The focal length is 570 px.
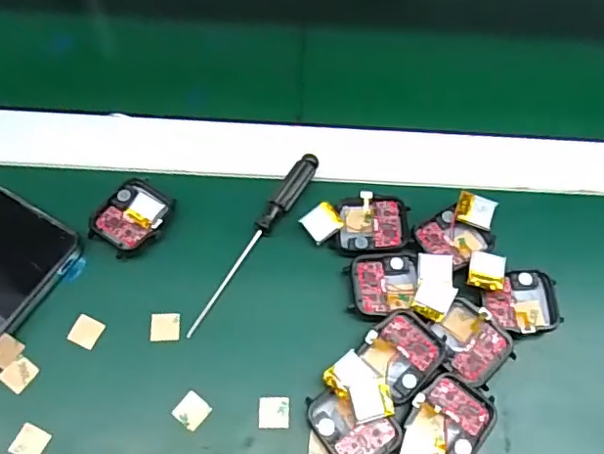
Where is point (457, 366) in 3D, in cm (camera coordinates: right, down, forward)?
(8.5, 7.6, 30.7)

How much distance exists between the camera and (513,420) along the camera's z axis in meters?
0.303

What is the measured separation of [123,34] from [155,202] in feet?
1.843

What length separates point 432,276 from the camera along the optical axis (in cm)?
31.8

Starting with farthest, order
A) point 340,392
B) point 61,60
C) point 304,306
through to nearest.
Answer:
point 61,60 > point 304,306 > point 340,392

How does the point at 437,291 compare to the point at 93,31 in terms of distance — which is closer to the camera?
the point at 437,291

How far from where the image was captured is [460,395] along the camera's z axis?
0.968 feet

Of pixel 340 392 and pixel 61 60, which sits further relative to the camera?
pixel 61 60

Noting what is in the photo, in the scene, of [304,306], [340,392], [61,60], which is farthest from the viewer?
[61,60]

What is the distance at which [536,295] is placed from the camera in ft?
1.075

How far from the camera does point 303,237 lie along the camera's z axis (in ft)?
1.110

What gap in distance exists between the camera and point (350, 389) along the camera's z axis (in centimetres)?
28.5

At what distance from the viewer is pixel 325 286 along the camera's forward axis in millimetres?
329

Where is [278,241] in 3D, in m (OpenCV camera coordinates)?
(-0.014, 0.008, 0.337)

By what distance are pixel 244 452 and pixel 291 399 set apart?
35 mm

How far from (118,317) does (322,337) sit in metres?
0.114

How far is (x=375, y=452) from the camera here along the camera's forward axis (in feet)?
0.929

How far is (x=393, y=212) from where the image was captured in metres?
0.342

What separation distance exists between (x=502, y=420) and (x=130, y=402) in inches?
7.79

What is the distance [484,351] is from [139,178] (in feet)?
0.736

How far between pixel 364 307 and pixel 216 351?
0.280 feet

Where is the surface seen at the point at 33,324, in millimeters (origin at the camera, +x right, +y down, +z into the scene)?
(-147, 53, 310)

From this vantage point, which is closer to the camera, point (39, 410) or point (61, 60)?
point (39, 410)
